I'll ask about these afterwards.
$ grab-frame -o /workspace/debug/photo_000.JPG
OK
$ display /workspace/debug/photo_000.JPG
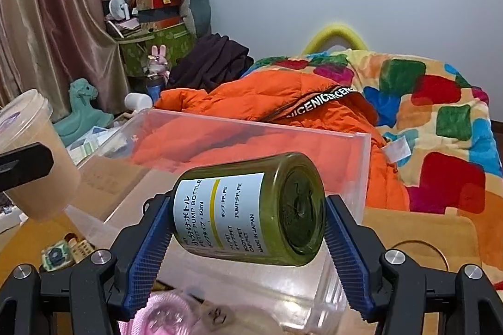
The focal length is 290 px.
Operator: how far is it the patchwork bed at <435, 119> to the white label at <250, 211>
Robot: The real-world distance between the patchwork bed at <435, 119> and the white label at <250, 211> is approximately 0.688 meters.
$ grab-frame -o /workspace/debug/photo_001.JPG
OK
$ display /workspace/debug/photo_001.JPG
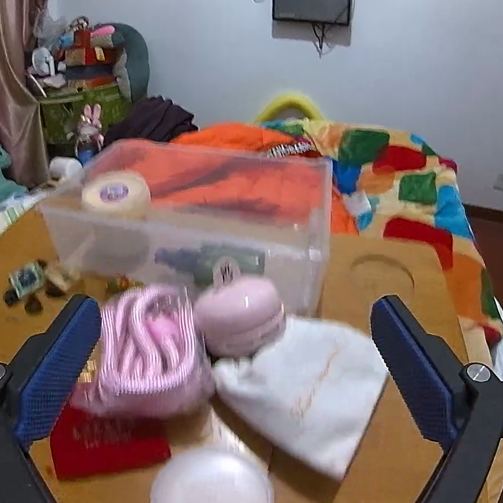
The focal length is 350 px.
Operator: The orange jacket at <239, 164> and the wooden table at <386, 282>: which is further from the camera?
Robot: Depth comparison of the orange jacket at <239, 164> and the wooden table at <386, 282>: the farther is the orange jacket.
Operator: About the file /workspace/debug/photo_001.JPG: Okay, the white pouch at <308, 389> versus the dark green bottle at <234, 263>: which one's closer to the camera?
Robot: From the camera's viewpoint, the closer of the white pouch at <308, 389> and the dark green bottle at <234, 263> is the white pouch.
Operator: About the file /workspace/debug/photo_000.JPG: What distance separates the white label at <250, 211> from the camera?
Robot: As far as I can tell, the white label at <250, 211> is 0.086 meters from the camera.
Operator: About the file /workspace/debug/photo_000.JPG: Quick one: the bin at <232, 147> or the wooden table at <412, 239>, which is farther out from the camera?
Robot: Comparing the bin at <232, 147> and the wooden table at <412, 239>, the more distant object is the bin.
